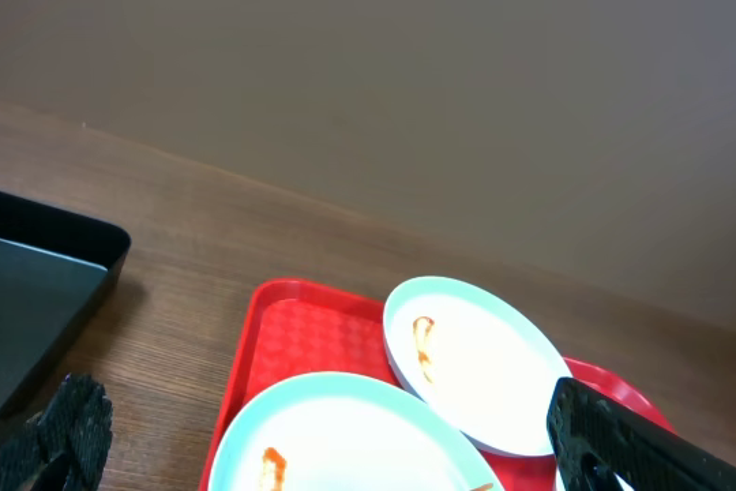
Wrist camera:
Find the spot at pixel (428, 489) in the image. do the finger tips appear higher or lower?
Higher.
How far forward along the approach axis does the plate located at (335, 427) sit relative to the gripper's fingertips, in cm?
Around 14.5 cm.
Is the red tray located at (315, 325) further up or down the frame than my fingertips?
Up.
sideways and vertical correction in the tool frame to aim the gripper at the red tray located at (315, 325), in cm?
1.2 cm to the left and 15.9 cm down.
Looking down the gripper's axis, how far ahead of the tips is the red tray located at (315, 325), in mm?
Around 246 mm.
